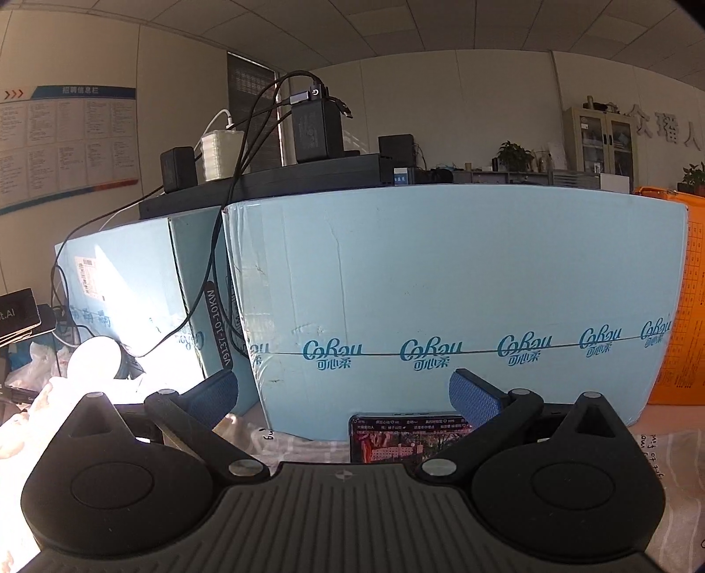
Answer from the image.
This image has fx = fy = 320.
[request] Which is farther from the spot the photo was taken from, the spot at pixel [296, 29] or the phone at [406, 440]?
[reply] That's the spot at pixel [296, 29].
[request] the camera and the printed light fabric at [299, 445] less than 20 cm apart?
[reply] no
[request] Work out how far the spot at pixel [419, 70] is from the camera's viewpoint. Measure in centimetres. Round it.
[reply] I'd estimate 320 cm.
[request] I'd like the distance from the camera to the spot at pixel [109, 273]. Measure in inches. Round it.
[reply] 16 in from the camera.
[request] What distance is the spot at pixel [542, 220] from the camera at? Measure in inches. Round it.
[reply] The spot at pixel [542, 220] sits about 9 in away.
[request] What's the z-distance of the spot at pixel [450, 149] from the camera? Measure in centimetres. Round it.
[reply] That's 339 cm.
